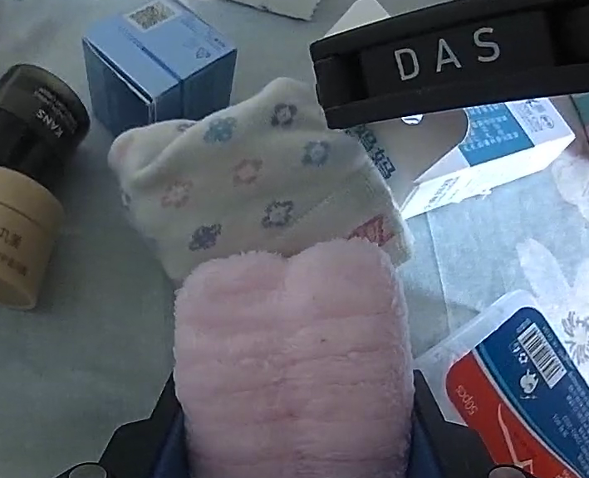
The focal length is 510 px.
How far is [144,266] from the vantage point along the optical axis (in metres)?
0.170

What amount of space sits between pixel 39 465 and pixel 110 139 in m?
0.122

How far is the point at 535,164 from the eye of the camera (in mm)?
210

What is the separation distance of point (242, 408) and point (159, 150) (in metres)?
0.076

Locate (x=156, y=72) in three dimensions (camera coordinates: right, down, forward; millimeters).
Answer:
(-45, -55, 158)

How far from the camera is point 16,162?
0.146 metres

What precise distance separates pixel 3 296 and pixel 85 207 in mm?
48

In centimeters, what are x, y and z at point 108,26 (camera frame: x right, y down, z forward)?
(-6.6, -7.7, 16.4)

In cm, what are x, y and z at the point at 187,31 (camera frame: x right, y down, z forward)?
(-3.8, -7.4, 16.8)

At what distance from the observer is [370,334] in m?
0.103

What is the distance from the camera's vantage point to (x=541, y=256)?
20.7cm

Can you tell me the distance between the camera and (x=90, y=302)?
0.160m

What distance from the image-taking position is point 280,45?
0.232 meters

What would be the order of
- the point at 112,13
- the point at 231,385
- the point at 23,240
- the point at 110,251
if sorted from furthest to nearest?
the point at 112,13, the point at 110,251, the point at 23,240, the point at 231,385

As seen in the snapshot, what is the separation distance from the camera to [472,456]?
0.270 feet

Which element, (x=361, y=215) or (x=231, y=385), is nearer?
(x=231, y=385)

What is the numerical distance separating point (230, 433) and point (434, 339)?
0.338ft

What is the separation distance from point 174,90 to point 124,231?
2.07 inches

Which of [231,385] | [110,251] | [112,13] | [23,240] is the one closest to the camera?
[231,385]

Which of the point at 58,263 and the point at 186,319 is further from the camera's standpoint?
the point at 58,263

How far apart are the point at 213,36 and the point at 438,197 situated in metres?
0.103

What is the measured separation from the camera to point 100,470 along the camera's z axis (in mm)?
76

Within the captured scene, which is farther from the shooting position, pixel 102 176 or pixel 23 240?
pixel 102 176
